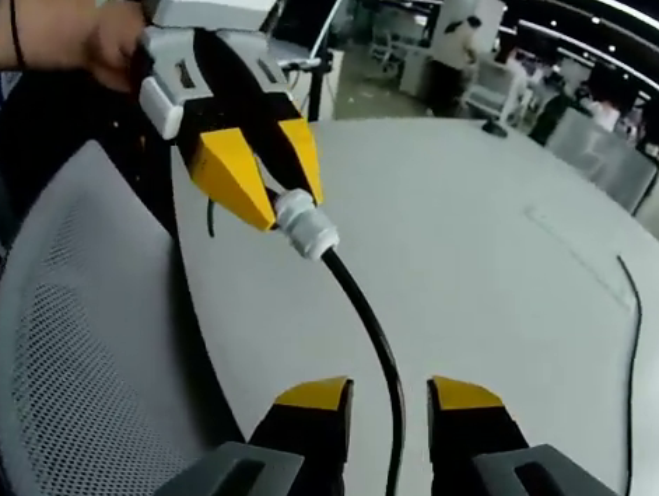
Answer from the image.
<question>Which is further off, pixel (358,481) or pixel (267,391)?</question>
<answer>pixel (267,391)</answer>
<question>What is the distance between pixel (279,76) and pixel (484,132), measured point to point, in meters? A rough figure will do.</question>
<answer>0.91 m</answer>
<question>What's the camera's distance to pixel (588,131), in meters? A rough figure will do.</question>
<answer>0.72 m</answer>
<question>Pixel (181,173) — depth, in meters? A rough figure will do.</question>
<answer>0.45 m</answer>
<question>what depth is pixel (484,132) at
[meters] A rough figure will do.</question>
<answer>0.83 m</answer>
<question>Say the depth of pixel (358,485). [meters] A rough figure will do.</question>
<answer>0.17 m</answer>
<question>I want to know how far pixel (279,76) is from the camera. [meters] A rough figure will do.</question>
<answer>0.15 m</answer>
